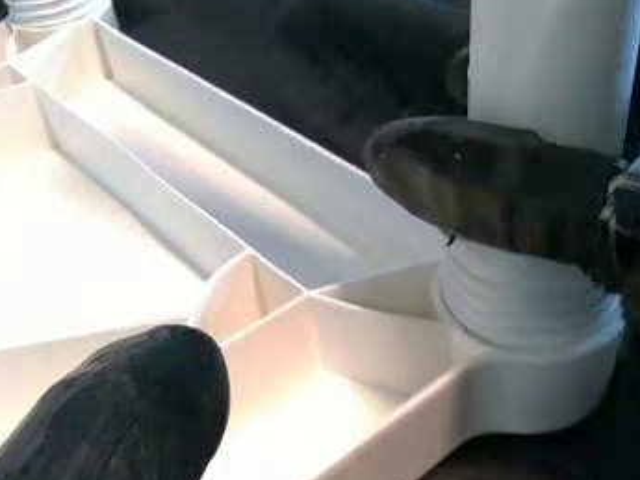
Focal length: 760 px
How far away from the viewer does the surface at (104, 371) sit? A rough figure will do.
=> Approximately 8 centimetres
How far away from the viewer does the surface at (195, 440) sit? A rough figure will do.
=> Approximately 9 centimetres
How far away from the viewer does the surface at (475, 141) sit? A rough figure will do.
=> Approximately 16 centimetres
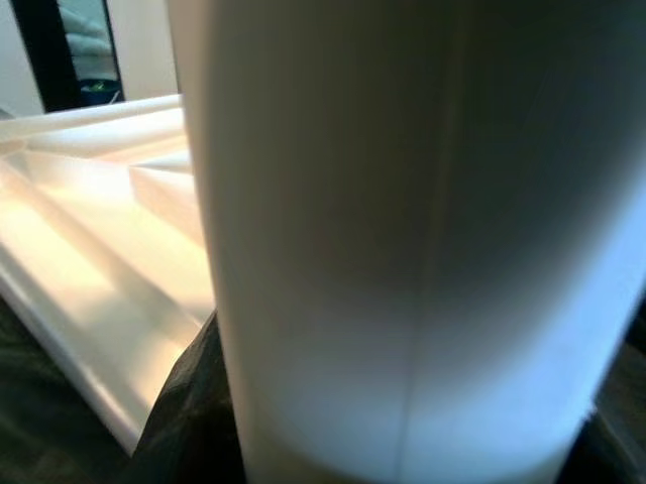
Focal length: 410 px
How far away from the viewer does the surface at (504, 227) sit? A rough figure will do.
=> Approximately 5 centimetres
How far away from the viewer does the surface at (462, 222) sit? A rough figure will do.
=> Approximately 5 centimetres
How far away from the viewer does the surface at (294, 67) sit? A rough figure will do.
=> Approximately 5 centimetres
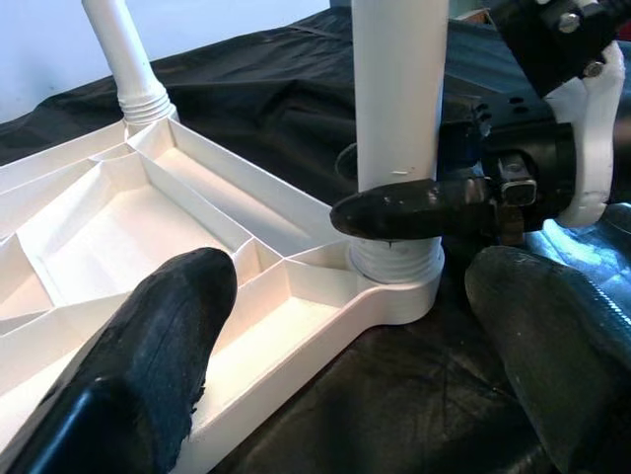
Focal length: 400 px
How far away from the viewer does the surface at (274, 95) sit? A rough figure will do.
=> Approximately 47 centimetres
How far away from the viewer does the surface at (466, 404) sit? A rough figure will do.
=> Approximately 19 centimetres
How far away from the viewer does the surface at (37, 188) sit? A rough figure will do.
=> Approximately 32 centimetres
